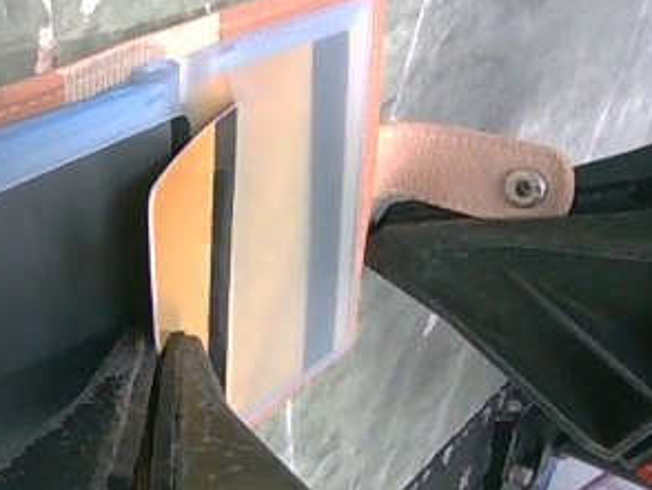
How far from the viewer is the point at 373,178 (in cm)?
22.2

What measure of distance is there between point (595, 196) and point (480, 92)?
3.08 inches

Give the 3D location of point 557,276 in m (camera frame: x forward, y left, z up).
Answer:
(0.219, -0.055, -0.008)

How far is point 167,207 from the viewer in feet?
0.497

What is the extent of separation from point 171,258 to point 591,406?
124 mm

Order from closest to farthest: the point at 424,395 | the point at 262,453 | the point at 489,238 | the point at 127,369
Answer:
the point at 262,453
the point at 127,369
the point at 489,238
the point at 424,395

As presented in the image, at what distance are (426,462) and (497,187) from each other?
0.170 metres

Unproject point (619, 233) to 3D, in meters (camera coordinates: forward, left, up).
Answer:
(0.205, -0.065, 0.002)

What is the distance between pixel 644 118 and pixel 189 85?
407 mm

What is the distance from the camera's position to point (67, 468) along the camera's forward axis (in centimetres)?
8.4

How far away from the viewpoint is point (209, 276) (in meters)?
0.172

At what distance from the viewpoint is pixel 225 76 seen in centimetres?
16.3

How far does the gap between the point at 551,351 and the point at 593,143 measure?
22.4 cm

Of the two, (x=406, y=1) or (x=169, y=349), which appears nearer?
(x=169, y=349)

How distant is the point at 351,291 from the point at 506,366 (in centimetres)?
4.5

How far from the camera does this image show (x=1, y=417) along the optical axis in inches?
5.19

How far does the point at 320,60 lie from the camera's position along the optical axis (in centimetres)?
18.9

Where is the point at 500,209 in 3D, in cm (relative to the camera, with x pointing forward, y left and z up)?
(22.1, -4.2, 0.9)

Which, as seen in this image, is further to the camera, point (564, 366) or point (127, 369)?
point (564, 366)

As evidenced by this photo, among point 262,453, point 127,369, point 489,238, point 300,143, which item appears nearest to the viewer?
point 262,453

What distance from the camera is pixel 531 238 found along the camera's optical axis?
212mm

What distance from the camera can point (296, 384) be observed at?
0.219 m
